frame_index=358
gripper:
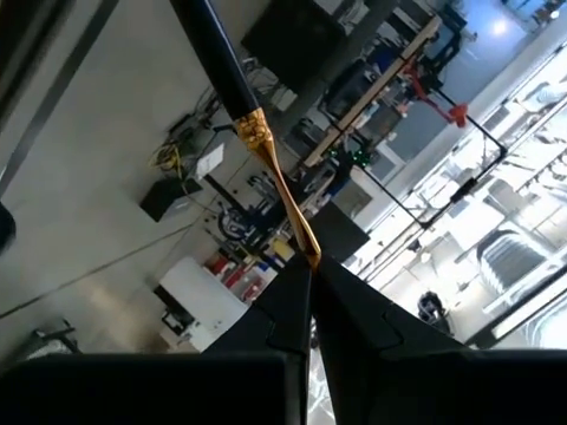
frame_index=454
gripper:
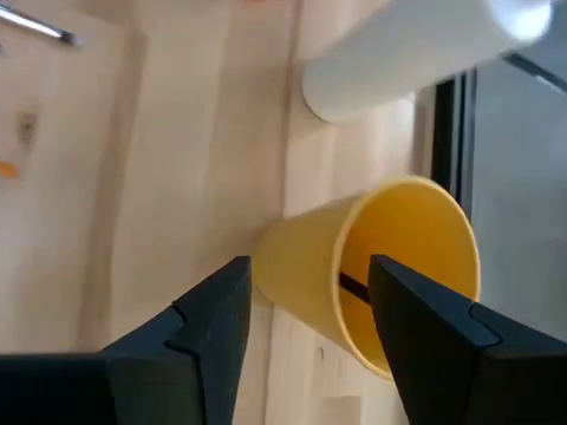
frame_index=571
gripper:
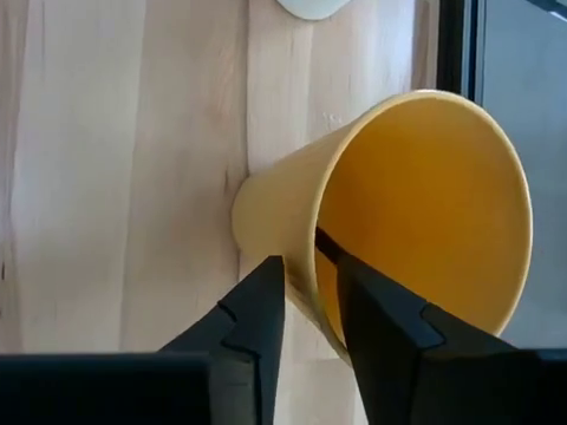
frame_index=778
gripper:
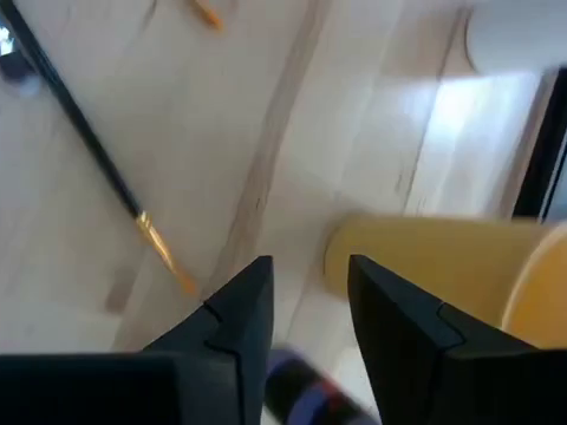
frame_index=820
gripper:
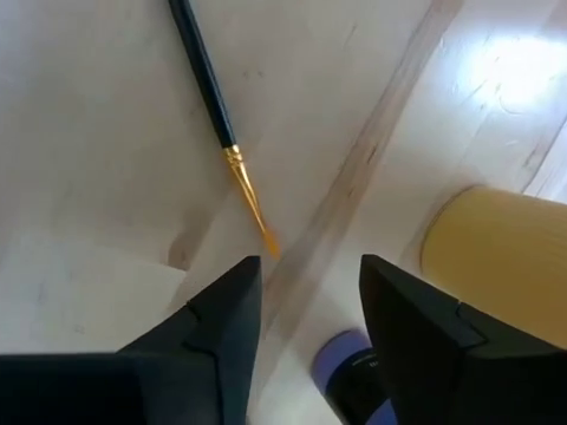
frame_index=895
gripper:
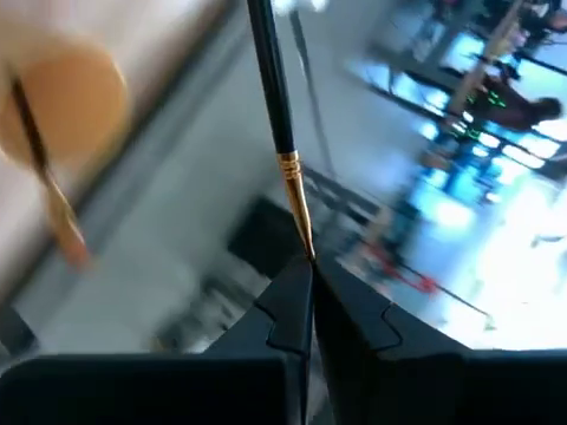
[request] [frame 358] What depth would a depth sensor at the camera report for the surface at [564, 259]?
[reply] 2.68 metres
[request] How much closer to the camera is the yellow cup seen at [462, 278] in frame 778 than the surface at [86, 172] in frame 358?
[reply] 2.03 metres
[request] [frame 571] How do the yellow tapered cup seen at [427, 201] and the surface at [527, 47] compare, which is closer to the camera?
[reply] The yellow tapered cup seen at [427, 201]
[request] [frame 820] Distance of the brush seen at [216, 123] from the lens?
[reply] 0.11 metres
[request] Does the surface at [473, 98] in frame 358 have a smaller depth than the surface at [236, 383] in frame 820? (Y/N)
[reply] N
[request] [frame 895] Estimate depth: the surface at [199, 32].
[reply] 0.41 metres
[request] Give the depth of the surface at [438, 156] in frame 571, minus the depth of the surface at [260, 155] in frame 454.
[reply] -0.11 metres
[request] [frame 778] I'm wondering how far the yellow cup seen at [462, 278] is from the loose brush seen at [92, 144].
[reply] 0.15 metres
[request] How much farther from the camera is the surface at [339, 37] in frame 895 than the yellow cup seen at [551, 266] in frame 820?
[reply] 2.43 metres
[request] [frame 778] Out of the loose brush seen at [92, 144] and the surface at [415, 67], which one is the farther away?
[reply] The surface at [415, 67]
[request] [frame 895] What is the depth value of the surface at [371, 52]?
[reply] 3.14 metres
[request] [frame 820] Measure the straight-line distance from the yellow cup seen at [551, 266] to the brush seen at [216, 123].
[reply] 0.11 metres
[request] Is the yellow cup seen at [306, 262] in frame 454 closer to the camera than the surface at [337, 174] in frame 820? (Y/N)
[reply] N
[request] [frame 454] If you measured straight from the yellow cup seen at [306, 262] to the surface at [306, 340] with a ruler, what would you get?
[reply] 0.11 metres
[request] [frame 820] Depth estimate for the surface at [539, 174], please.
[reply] 0.20 metres
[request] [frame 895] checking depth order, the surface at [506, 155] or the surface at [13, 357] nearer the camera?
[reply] The surface at [13, 357]
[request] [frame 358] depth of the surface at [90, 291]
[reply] 3.76 metres
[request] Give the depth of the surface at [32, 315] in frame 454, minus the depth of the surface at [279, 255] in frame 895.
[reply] -2.53 metres
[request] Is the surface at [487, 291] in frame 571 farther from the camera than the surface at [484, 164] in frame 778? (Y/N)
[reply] N
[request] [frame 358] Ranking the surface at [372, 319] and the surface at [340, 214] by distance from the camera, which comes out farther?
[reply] The surface at [340, 214]
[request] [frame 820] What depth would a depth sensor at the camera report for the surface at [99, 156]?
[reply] 0.10 metres
